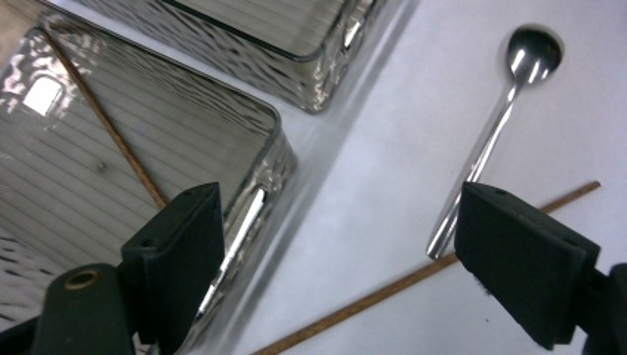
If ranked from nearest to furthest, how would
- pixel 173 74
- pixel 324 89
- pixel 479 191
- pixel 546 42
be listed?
1. pixel 479 191
2. pixel 173 74
3. pixel 324 89
4. pixel 546 42

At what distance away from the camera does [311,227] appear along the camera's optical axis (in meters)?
0.219

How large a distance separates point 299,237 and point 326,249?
0.064 feet

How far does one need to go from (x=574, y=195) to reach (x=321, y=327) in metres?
0.184

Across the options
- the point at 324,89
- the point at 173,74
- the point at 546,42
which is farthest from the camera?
the point at 546,42

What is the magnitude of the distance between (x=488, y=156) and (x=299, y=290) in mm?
156

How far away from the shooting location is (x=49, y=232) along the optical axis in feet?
0.764

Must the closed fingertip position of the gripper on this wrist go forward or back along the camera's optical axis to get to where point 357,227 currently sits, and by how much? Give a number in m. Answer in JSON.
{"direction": "forward", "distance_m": 0.102}

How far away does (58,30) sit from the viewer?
249 millimetres

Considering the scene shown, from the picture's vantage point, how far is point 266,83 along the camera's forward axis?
8.58 inches

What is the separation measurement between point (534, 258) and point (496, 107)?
0.604ft

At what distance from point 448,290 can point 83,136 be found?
0.286m

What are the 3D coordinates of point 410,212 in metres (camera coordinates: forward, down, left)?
(0.214, 0.023, -0.065)

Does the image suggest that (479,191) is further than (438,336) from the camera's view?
No

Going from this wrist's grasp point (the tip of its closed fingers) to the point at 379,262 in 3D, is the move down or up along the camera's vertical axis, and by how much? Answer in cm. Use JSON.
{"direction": "down", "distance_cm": 4.8}

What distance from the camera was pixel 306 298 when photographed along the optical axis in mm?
210

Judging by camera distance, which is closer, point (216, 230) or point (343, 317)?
point (216, 230)

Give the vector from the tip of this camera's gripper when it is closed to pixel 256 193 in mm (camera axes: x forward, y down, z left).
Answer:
(57, 1, 40)

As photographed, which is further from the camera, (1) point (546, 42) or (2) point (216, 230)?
(1) point (546, 42)

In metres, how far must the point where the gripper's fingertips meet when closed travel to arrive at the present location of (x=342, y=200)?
0.107

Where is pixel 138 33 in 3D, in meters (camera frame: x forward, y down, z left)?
(0.259, -0.118, 0.142)

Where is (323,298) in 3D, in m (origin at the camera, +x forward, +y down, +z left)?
(0.209, 0.078, -0.006)

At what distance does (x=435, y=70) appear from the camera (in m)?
0.231

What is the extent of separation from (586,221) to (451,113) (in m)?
0.108

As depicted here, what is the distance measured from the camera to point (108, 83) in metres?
0.252

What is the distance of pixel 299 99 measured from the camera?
0.215m

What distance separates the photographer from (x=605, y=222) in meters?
0.202
